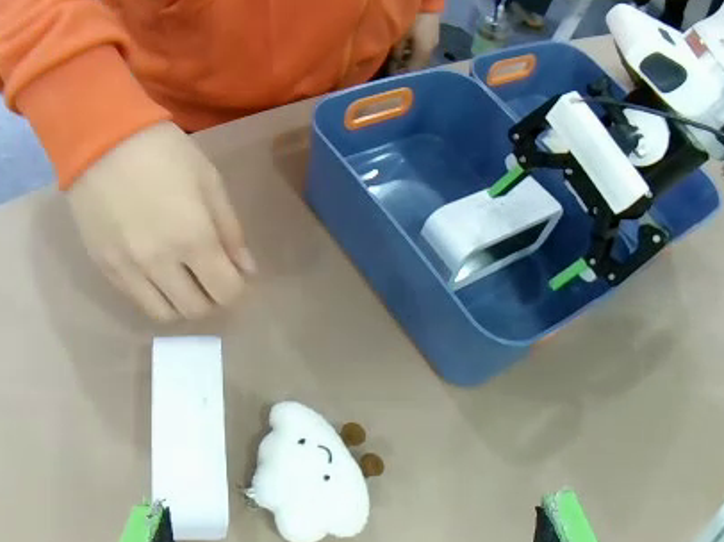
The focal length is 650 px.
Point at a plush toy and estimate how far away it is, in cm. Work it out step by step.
Location: (311, 478)
Edges: (258, 461), (368, 496)
Apparent size = √((368 − 258)² + (496 − 461)²) = 115 px
Real size ≈ 8.1 cm
Distance from the camera = focal length × real size / apparent size = 650 × 8.1 / 115 = 45.8 cm
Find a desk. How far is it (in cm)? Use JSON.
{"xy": [4, 368], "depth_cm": 46.0}
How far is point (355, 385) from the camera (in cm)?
52.5
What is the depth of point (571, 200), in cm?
57.9
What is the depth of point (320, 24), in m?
0.62
